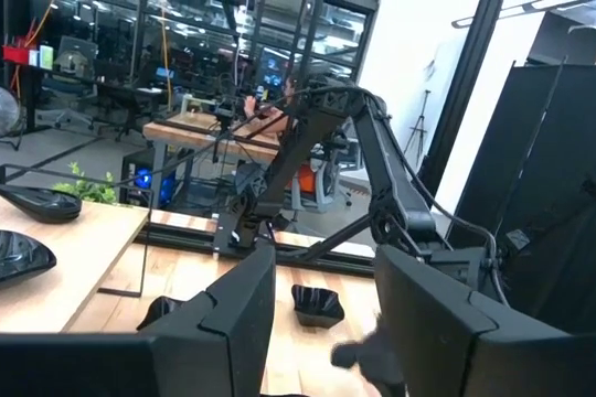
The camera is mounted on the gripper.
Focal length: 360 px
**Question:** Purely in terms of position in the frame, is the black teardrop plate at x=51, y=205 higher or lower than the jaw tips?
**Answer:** higher

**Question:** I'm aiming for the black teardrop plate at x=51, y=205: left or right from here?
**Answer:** left

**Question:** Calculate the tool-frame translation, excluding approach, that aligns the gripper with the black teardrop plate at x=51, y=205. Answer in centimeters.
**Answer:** 30.1 cm to the left / 9.2 cm down

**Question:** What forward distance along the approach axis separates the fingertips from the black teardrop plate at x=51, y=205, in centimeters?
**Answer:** 29.7 cm

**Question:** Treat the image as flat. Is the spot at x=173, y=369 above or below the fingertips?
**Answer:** below

